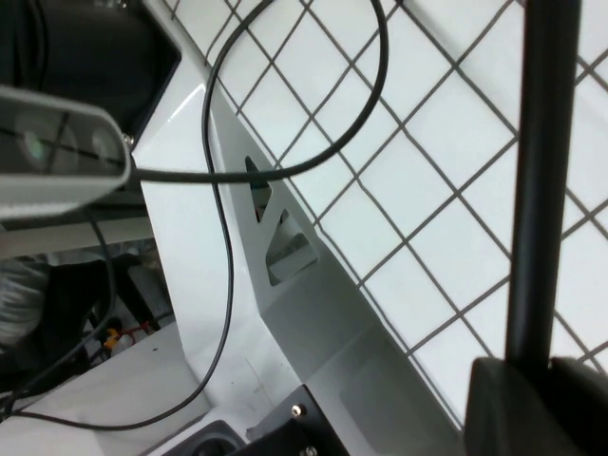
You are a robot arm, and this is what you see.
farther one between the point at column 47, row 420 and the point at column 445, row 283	The point at column 47, row 420.
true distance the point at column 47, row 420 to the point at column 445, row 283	44cm.
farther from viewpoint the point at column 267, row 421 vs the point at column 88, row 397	The point at column 88, row 397.
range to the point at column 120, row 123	44cm.
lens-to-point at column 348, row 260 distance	35cm.
